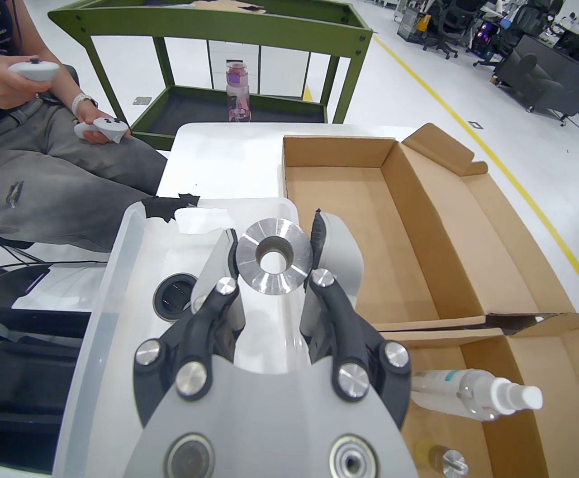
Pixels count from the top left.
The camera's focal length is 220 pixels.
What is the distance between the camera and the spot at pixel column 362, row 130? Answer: About 0.5 m.
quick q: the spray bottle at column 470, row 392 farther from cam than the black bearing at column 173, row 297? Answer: Nope.
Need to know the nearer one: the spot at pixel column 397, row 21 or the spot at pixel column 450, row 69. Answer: The spot at pixel column 450, row 69.
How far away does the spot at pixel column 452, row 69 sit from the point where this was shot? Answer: About 2.7 m.
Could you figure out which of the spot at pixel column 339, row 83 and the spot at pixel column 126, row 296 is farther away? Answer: The spot at pixel column 339, row 83.
